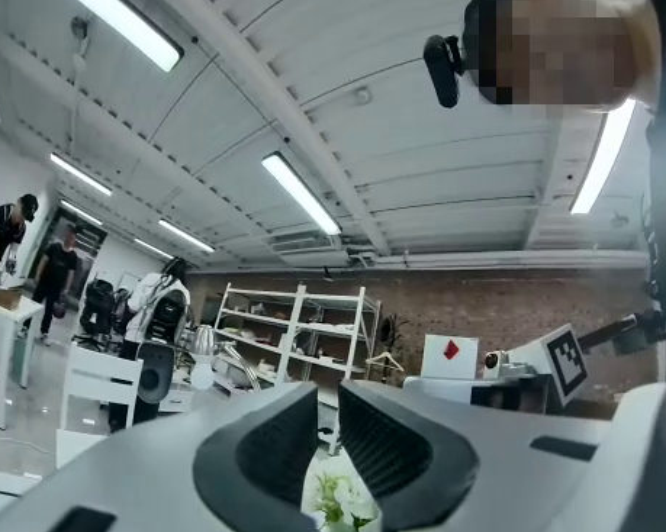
<question>The spot at pixel x=391, y=203 is how far from the camera? (Unit: m)</question>
<answer>2.5</answer>
<question>whats closer to the camera the spot at pixel x=247, y=192 or the spot at pixel x=231, y=277</question>
<answer>spot at pixel x=247, y=192</answer>
<question>Estimate the distance between the camera and the spot at pixel x=518, y=242. (Unit: m)</question>
<answer>2.5</answer>
